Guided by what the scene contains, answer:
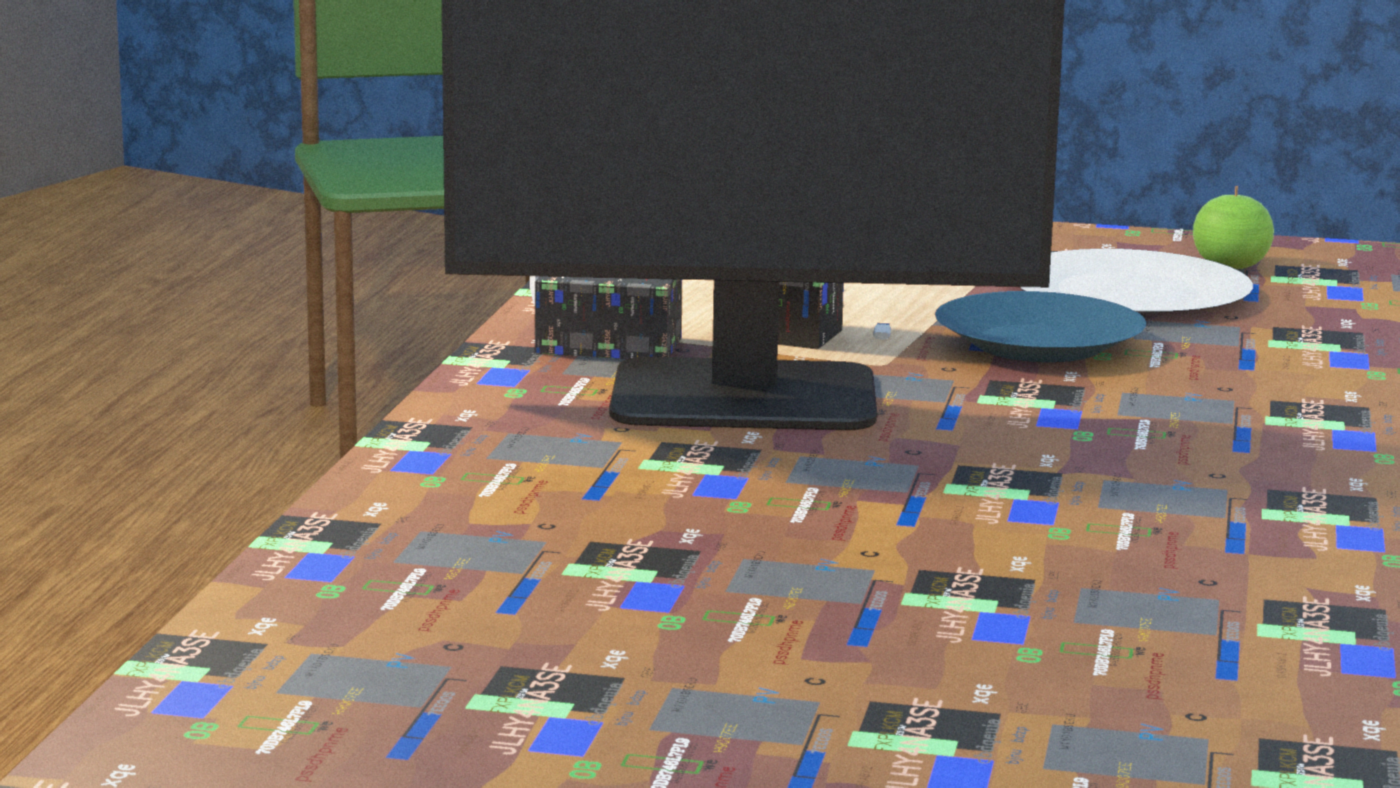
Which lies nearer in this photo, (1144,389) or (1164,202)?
(1144,389)

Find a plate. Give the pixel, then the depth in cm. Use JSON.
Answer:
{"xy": [1145, 279], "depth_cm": 271.2}

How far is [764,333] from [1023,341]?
0.966 ft

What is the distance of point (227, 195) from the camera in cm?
629.6

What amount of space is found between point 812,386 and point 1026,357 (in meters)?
0.222

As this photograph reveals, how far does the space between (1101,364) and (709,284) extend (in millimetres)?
429

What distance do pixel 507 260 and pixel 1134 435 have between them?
53.4 cm

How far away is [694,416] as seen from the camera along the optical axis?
224.8cm

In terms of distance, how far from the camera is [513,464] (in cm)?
215.4

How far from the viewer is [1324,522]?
205.3 centimetres

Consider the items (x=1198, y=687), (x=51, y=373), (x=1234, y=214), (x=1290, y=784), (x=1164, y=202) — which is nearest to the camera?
(x=1290, y=784)

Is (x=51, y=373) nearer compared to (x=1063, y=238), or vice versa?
(x=1063, y=238)

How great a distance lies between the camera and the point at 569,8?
2.234 meters

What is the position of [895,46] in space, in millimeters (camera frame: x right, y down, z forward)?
(158, -280, 2235)

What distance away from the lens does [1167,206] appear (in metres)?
5.271

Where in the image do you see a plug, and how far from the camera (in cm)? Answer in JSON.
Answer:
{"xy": [882, 331], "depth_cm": 250.4}

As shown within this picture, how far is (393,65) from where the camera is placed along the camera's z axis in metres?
4.653

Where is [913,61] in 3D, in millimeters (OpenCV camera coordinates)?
(172, -268, 2238)

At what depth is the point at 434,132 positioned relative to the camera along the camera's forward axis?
6096mm
